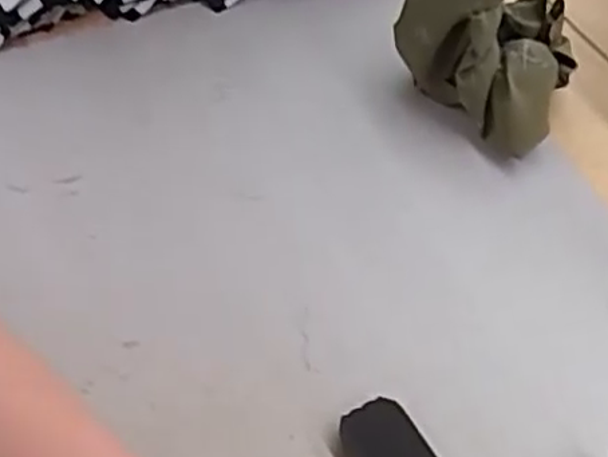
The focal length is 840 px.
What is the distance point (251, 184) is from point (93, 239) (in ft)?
0.30

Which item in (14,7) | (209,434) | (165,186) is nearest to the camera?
(209,434)

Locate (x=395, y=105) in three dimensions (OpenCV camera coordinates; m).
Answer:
(0.057, -0.076, 0.524)

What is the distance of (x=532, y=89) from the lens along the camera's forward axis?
483mm

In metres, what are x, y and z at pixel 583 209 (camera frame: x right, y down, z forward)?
(0.155, -0.010, 0.461)

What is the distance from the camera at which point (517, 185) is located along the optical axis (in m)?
0.47

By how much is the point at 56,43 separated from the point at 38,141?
0.09m

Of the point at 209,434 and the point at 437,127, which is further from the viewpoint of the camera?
the point at 437,127

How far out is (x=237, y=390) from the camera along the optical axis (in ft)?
1.31

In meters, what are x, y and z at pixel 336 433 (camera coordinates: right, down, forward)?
(0.015, 0.093, 0.380)

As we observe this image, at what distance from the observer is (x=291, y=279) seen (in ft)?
1.45

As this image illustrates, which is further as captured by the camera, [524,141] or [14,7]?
[14,7]

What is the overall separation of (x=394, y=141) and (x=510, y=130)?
0.225 feet

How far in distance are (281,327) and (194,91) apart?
0.19 metres

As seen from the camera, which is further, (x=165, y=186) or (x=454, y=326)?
(x=165, y=186)

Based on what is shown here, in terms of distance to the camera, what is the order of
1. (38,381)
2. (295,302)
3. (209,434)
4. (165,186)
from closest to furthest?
(38,381), (209,434), (295,302), (165,186)

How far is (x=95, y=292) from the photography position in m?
0.43

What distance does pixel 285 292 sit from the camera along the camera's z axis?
1.426ft

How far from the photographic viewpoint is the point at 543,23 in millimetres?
503

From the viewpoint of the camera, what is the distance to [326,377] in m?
0.40

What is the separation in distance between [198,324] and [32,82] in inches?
8.35

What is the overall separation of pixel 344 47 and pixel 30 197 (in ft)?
0.73

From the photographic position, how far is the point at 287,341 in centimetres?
41.7
